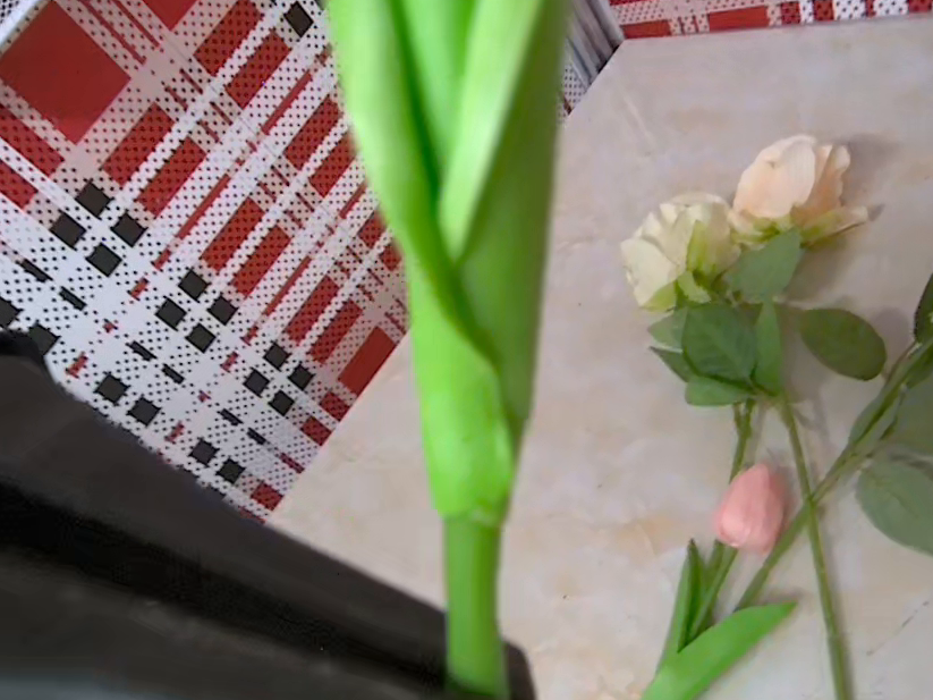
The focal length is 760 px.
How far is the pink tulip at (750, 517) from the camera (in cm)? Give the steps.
Actual size ≈ 4.3 cm
Edges: (735, 548), (773, 472)
Size in pixels = √((773 − 735)² + (548 − 472)²) = 85 px
Distance = focal length × actual size / size in pixels = 760 × 4.3 / 85 = 38.4 cm
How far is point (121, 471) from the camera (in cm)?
8.5
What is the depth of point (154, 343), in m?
0.68
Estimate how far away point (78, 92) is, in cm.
59.0
